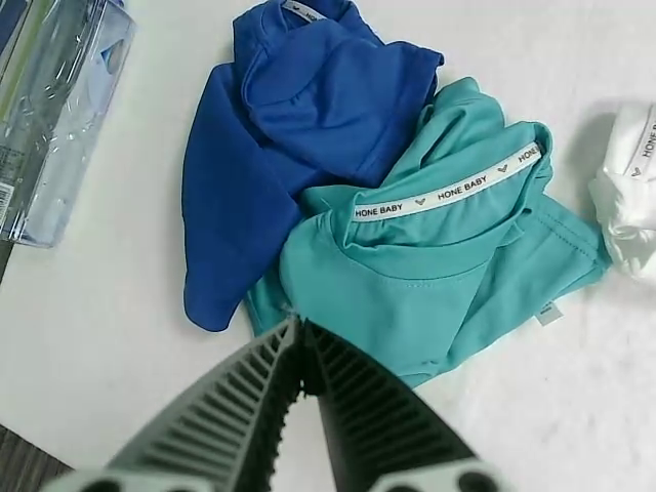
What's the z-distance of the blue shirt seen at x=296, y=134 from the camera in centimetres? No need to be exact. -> Depth: 30 centimetres.
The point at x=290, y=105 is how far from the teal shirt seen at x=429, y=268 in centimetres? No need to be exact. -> ~14 centimetres
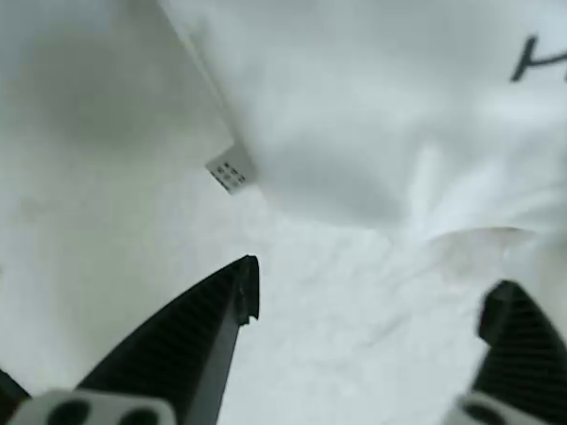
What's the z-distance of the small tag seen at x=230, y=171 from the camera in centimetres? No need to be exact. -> Depth: 16 centimetres.
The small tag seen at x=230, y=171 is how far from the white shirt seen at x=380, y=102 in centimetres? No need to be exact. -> ~6 centimetres
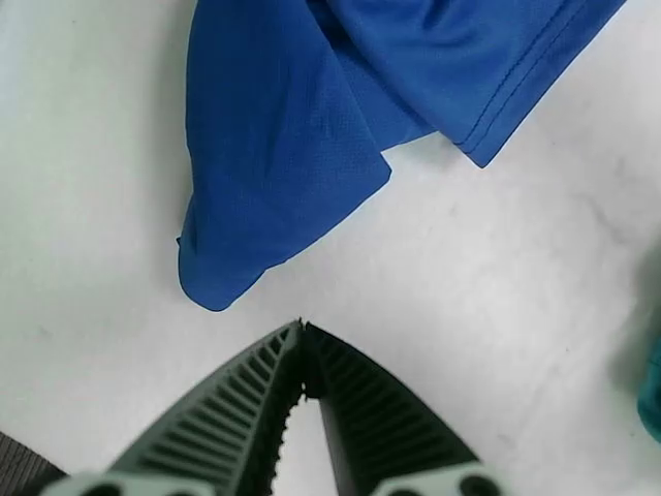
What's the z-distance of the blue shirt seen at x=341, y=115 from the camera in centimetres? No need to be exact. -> Depth: 18 centimetres.
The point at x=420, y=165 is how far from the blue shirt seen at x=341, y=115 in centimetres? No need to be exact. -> ~6 centimetres
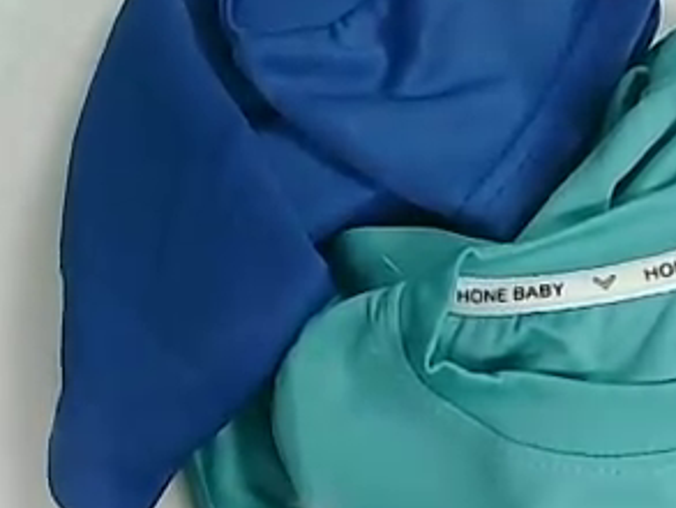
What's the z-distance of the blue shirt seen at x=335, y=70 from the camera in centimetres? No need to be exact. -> Depth: 31 centimetres.
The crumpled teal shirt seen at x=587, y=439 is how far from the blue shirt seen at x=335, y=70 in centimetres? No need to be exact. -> ~13 centimetres
